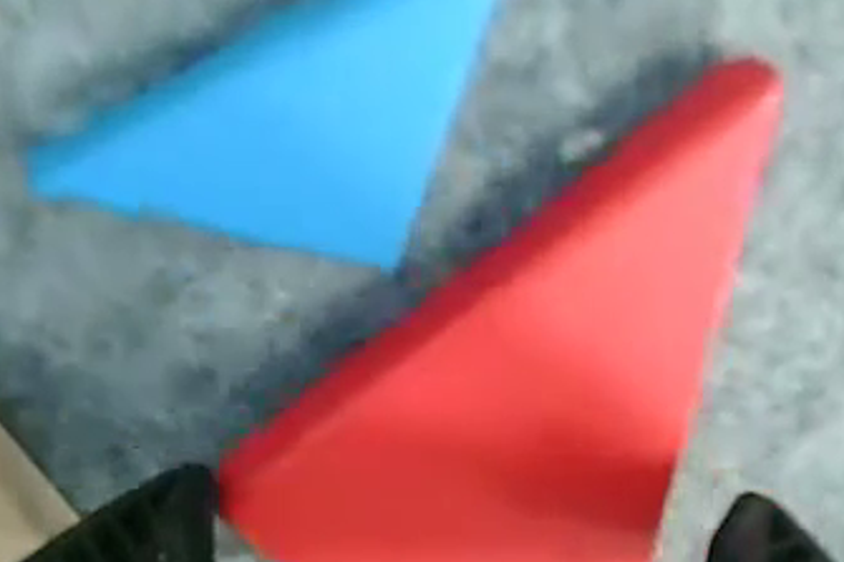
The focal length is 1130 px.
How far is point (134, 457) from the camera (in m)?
0.125
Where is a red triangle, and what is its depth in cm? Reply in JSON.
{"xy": [464, 487], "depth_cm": 11.4}
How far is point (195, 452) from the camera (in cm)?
12.5
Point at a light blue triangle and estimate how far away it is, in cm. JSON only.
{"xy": [301, 137], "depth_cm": 9.8}
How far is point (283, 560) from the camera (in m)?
0.117
